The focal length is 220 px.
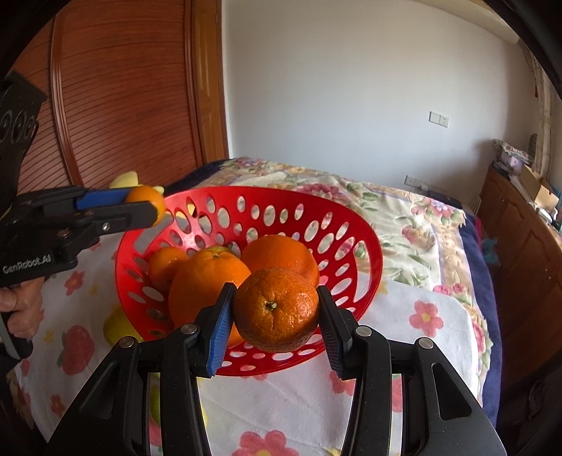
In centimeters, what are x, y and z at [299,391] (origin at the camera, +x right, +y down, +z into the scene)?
(2.3, 15.1, 16.2)

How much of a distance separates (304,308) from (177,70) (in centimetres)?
117.6

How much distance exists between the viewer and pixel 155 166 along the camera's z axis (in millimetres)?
880

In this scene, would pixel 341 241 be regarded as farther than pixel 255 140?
No

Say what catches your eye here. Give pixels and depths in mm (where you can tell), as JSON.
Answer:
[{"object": "cloth", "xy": [451, 330]}, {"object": "wooden wardrobe", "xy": [123, 104], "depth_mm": 605}, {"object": "red perforated basket", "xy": [281, 200], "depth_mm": 281}]

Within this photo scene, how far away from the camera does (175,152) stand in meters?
0.971

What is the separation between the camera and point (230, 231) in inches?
11.37

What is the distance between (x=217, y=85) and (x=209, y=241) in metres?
2.053

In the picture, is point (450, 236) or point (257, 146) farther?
point (257, 146)

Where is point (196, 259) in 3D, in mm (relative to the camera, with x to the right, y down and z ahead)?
(-61, 21, 161)

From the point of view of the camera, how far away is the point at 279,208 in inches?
11.17

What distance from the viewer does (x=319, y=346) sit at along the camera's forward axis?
127 mm

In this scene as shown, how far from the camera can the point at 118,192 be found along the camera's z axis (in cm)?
13.7

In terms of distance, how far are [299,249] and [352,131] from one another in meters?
1.744

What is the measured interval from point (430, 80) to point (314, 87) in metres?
0.976

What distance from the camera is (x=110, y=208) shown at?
0.338 feet

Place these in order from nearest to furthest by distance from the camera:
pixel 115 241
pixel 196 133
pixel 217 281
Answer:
pixel 217 281
pixel 115 241
pixel 196 133

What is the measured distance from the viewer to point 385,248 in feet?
2.282
